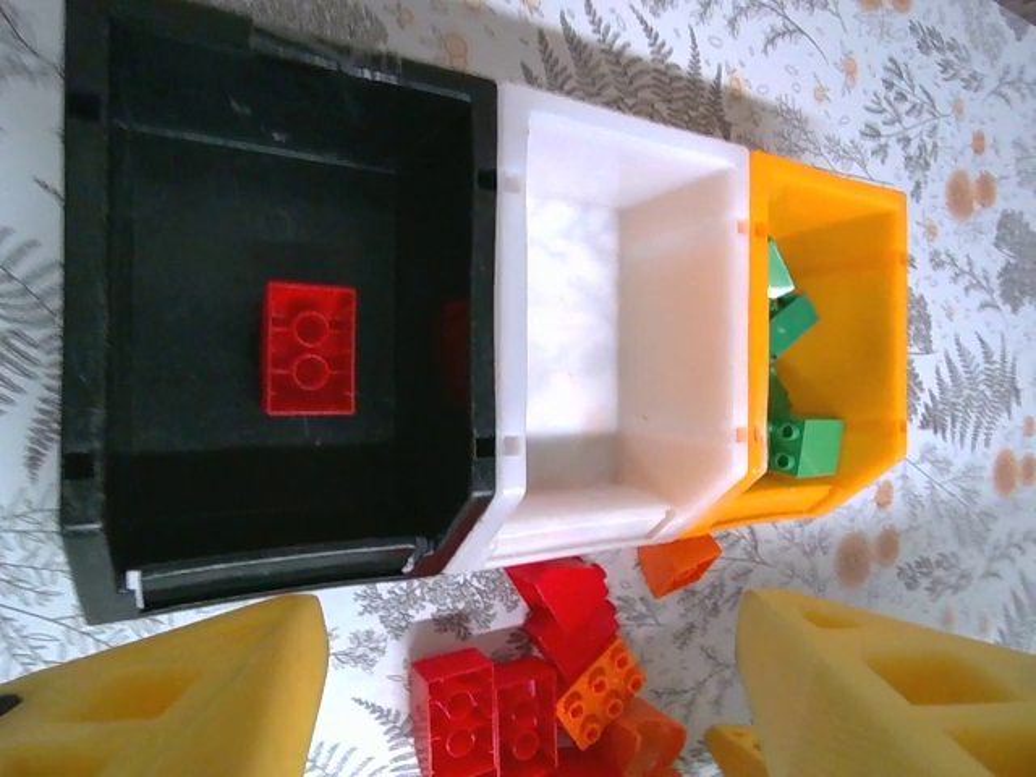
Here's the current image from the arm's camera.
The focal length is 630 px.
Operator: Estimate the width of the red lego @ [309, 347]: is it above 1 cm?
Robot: Yes.
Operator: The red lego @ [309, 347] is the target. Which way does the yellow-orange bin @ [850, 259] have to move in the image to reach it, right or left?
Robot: Left.
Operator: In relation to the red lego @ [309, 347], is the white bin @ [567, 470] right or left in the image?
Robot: Right.
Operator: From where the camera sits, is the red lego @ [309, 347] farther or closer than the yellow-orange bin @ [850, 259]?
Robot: Closer.
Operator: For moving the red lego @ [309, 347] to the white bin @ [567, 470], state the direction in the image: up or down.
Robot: Down.
